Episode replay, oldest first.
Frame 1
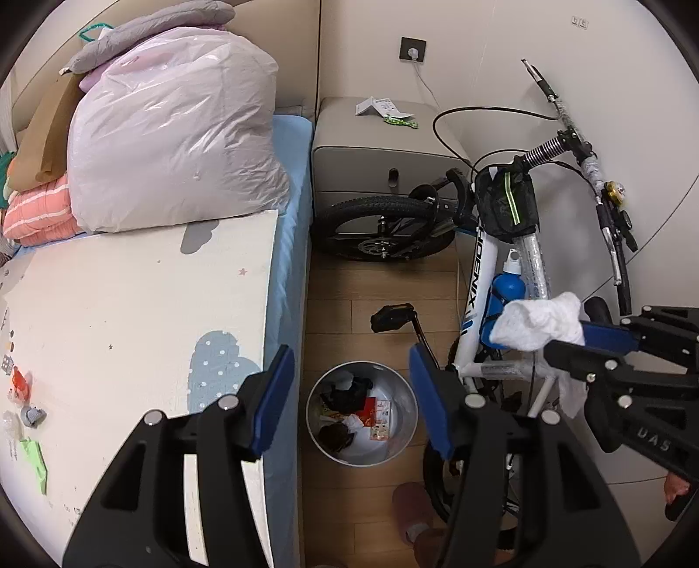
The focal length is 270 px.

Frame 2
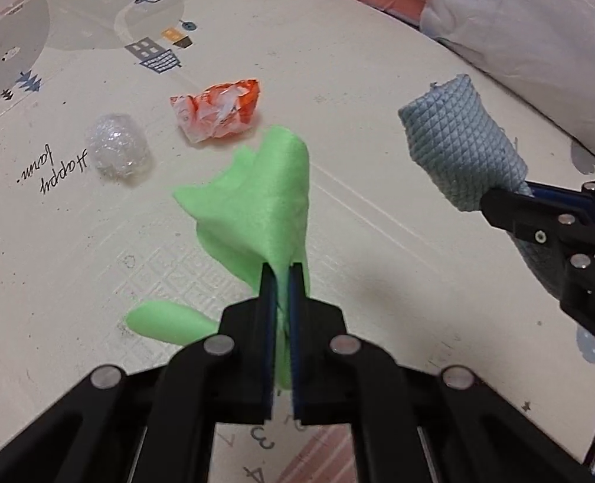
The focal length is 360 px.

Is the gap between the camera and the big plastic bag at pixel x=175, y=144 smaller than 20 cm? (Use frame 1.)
Nope.

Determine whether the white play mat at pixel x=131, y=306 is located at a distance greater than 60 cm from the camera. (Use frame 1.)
Nope.

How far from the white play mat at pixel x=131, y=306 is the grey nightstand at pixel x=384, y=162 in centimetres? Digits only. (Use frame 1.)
65.9

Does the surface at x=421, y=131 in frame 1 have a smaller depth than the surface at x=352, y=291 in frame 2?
Nope.

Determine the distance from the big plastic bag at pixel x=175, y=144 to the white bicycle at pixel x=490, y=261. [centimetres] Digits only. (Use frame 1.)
60.0

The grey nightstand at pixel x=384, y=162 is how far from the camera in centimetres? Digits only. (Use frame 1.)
65.0

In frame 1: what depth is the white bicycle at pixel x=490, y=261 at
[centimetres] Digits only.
48.6

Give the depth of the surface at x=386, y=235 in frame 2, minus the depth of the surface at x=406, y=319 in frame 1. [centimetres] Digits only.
-18.6

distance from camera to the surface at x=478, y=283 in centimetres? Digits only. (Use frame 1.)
50.2

